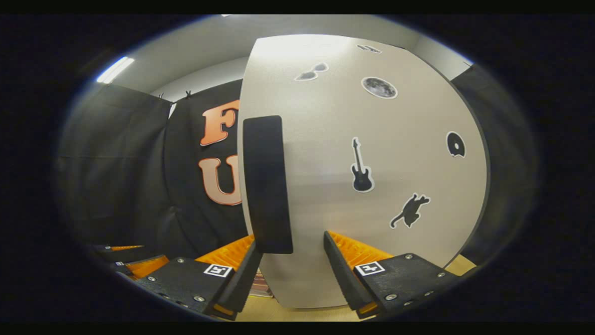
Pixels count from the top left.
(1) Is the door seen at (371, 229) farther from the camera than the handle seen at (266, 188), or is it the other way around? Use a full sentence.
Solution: Comparing how far the door seen at (371, 229) and the handle seen at (266, 188) are from the camera, the farther is the door.
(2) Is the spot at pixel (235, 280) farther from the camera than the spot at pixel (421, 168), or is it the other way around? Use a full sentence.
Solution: Comparing how far the spot at pixel (235, 280) and the spot at pixel (421, 168) are from the camera, the farther is the spot at pixel (421, 168).
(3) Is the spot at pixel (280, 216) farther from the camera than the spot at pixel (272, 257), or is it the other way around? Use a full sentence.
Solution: Comparing how far the spot at pixel (280, 216) and the spot at pixel (272, 257) are from the camera, the farther is the spot at pixel (272, 257).
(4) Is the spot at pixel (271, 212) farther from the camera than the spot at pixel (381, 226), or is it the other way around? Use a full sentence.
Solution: Comparing how far the spot at pixel (271, 212) and the spot at pixel (381, 226) are from the camera, the farther is the spot at pixel (381, 226).
